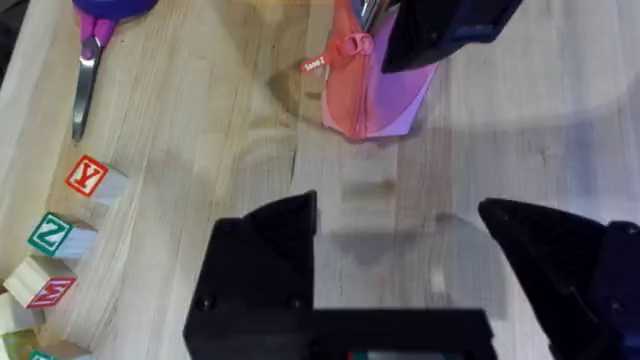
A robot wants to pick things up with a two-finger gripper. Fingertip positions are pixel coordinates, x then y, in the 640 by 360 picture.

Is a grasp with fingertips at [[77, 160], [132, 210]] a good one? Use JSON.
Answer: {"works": true}

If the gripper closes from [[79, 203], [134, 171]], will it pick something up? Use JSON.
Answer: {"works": true}

